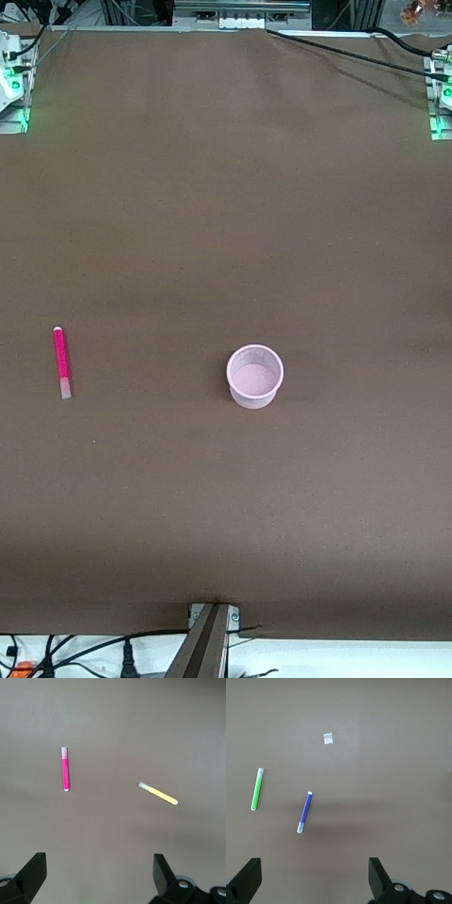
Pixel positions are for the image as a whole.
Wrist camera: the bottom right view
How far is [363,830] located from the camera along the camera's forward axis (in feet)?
1.849

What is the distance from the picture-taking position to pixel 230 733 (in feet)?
1.696

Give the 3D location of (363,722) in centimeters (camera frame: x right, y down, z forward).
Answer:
(6.8, -19.4, 52.4)

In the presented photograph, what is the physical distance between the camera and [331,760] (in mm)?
535

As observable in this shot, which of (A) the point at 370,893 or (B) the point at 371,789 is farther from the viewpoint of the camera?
(A) the point at 370,893

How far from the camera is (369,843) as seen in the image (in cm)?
56.9

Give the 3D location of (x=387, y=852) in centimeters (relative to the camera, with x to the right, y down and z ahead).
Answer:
(14.9, 19.1, 57.4)

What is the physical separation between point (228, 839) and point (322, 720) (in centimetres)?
47.4

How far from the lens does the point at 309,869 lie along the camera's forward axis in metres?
0.575

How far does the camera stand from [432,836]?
1.873 feet

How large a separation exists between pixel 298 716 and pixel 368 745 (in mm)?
215

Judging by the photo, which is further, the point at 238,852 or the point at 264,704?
the point at 238,852

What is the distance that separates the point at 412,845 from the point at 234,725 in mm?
645

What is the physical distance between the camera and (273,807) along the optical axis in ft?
1.797

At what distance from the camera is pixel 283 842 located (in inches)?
22.13

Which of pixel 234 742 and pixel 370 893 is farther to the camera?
pixel 370 893

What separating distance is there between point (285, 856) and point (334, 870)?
6.40 inches
